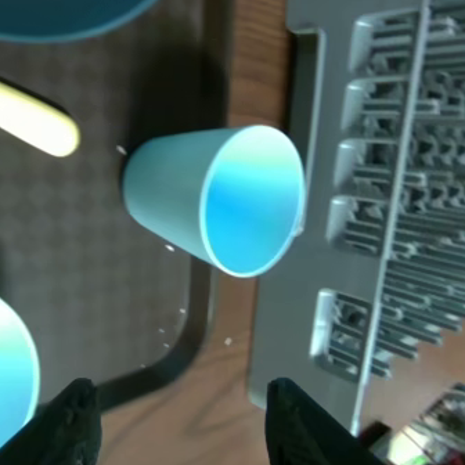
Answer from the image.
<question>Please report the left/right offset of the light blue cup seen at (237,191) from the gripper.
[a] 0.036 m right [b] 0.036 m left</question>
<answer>a</answer>
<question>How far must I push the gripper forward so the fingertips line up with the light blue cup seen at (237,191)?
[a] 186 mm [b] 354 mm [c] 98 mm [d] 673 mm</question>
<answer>a</answer>
